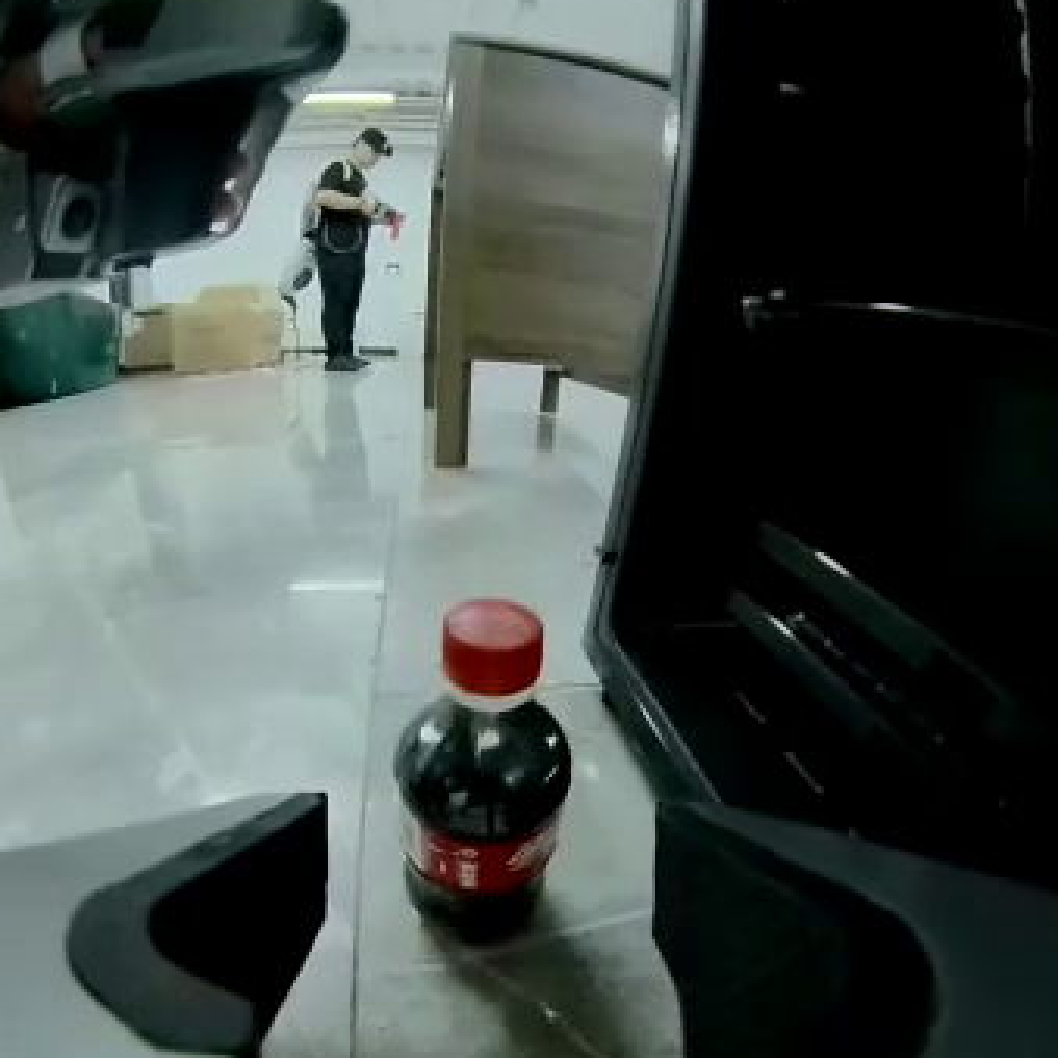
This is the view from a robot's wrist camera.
The width across the soda bottle works out to 5.8 cm.
In camera coordinates, the soda bottle has a depth of 13.5 cm.
